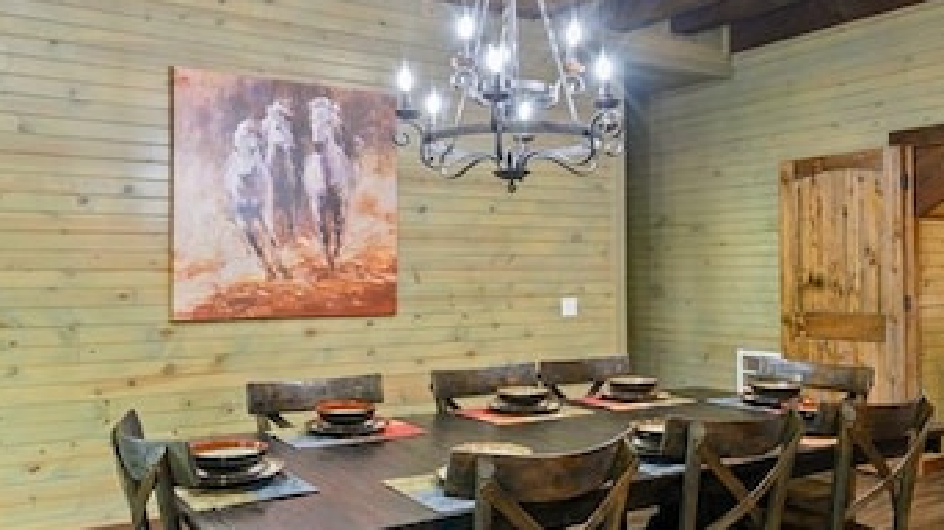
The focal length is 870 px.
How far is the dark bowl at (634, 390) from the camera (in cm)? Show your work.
Endpoints: (603, 387), (658, 387)
True span: about 22.7 cm
Span in pixels = 658 - 603 = 55 px
Depth = focal length * true span / span in pixels = 870 * 22.7 / 55 = 359.1 cm
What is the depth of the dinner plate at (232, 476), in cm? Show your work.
Endpoints: (193, 476), (281, 472)
True span: about 23.2 cm
Span in pixels = sqrt((281 - 193)^2 + (476 - 472)^2) = 88 px
Depth = focal length * true span / span in pixels = 870 * 23.2 / 88 = 229.4 cm
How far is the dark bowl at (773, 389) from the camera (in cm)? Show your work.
Endpoints: (747, 390), (800, 392)
True span: about 20.8 cm
Span in pixels = sqrt((800 - 747)^2 + (392 - 390)^2) = 53 px
Depth = focal length * true span / span in pixels = 870 * 20.8 / 53 = 341.4 cm
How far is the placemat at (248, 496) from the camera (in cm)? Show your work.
Endpoints: (179, 501), (311, 483)
True span: about 33.8 cm
Span in pixels = sqrt((311 - 179)^2 + (501 - 483)^2) = 133 px
Depth = focal length * true span / span in pixels = 870 * 33.8 / 133 = 221.1 cm
